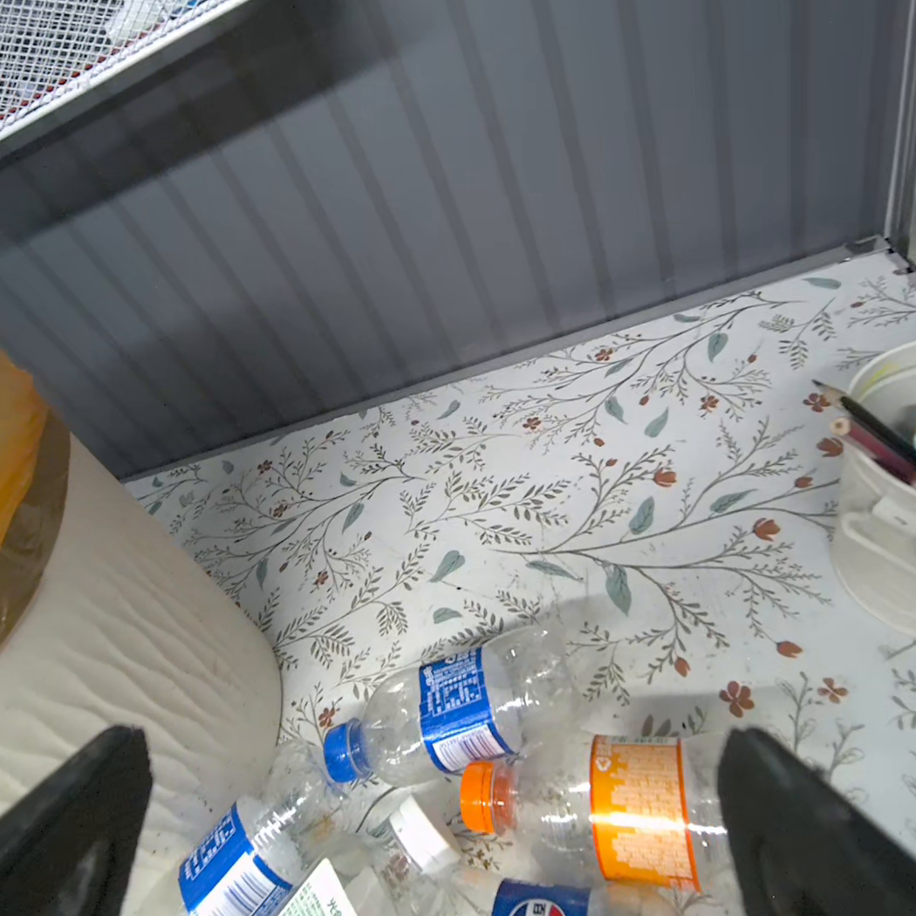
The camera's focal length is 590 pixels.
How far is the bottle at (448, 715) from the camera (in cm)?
34.9
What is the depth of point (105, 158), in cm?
50.7
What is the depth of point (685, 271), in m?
0.556
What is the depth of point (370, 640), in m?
0.440
